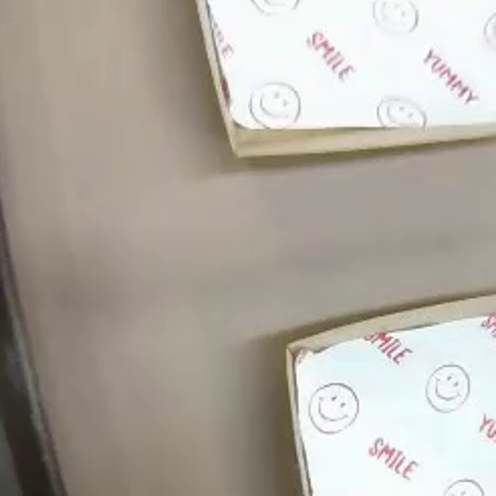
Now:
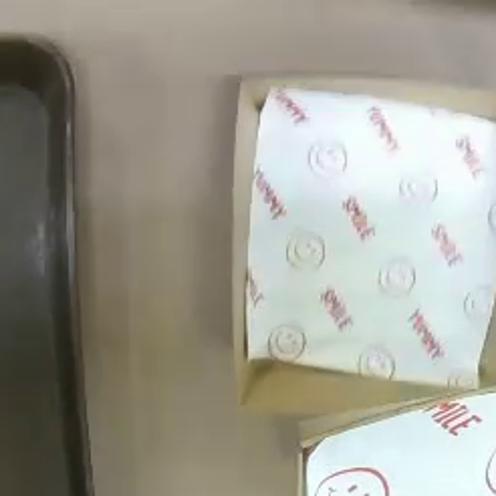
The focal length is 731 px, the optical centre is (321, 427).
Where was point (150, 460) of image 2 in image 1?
[114, 317]
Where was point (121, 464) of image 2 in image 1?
[73, 334]
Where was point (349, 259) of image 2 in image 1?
out of view
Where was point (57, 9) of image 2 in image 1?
out of view
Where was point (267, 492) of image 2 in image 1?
[296, 334]
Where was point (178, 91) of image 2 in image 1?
out of view
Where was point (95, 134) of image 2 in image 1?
out of view
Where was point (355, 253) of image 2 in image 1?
out of view
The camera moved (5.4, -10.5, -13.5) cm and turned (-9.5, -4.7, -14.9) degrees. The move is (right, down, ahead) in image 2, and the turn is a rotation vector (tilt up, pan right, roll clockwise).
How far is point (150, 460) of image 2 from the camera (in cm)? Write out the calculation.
In image 1: (114, 317)
Lens distortion: too large to triangulate
Estimated depth ≈ 36.3 cm
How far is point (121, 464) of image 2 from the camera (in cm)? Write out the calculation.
In image 1: (73, 334)
Lens distortion: too large to triangulate
Estimated depth ≈ 36.3 cm
